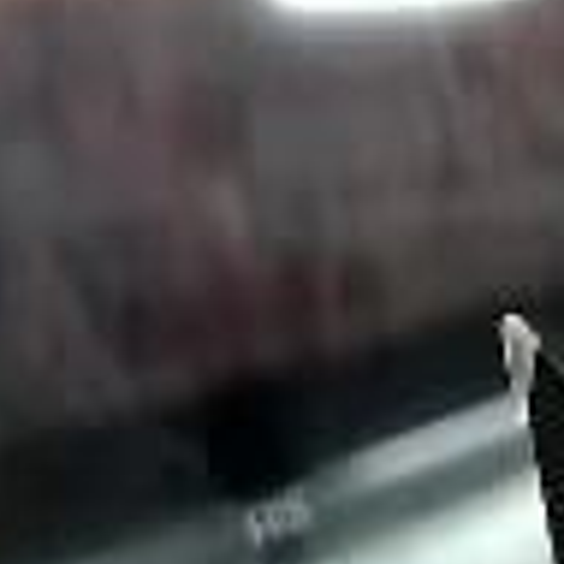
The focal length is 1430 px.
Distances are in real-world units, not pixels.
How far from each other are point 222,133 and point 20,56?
0.083 metres

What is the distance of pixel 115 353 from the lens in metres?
0.442

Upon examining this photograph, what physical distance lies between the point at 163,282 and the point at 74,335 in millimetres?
38

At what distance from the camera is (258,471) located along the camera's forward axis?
1.586 ft

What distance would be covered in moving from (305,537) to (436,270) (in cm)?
11.8

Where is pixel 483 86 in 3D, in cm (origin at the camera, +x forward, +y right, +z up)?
(57.3, 8.1, 7.9)

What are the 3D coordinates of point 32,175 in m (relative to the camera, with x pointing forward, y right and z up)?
(0.419, -0.074, 0.032)

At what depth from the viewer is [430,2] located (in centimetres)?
54.7

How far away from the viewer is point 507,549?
1.882 feet

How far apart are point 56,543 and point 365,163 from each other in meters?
0.183

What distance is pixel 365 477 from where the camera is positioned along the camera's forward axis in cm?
52.1

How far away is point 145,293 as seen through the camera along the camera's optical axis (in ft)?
1.477

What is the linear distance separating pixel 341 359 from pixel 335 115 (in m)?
0.087

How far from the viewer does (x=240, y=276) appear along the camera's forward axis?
479 mm

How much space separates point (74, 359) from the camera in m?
0.431

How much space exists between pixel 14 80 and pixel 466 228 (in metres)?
0.217

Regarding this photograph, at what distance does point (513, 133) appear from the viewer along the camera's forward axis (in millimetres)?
586

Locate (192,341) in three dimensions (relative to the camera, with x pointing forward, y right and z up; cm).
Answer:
(46.4, -2.9, -1.9)
